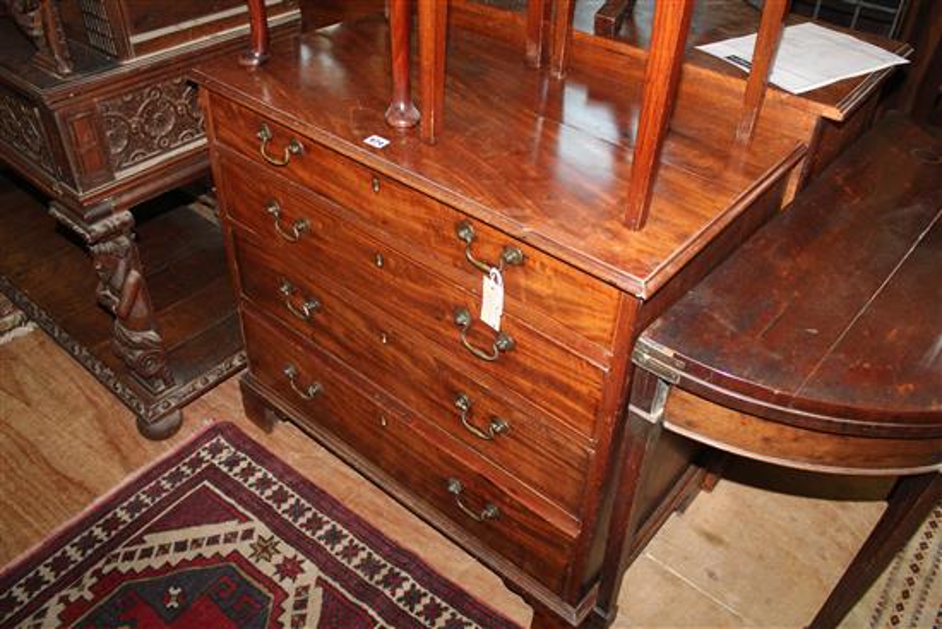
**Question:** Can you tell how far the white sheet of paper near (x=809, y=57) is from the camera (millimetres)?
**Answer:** 1734

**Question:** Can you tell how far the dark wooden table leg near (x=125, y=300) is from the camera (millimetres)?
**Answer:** 2081

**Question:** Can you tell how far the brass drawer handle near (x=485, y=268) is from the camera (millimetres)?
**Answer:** 1544

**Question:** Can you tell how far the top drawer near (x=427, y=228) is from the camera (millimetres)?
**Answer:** 1604

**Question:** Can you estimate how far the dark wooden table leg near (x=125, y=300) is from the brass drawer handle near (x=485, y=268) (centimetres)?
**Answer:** 81.8

